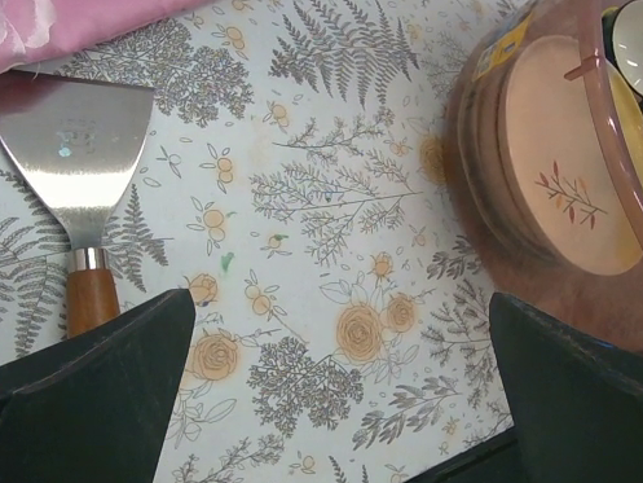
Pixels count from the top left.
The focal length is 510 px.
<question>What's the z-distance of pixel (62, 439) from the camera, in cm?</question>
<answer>8 cm</answer>
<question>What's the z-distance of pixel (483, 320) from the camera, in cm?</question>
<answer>43 cm</answer>
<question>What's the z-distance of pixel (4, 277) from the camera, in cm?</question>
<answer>25 cm</answer>
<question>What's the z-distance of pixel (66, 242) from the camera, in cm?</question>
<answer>27 cm</answer>
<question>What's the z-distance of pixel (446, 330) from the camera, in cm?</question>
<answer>40 cm</answer>
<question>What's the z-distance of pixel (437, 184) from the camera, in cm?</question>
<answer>43 cm</answer>
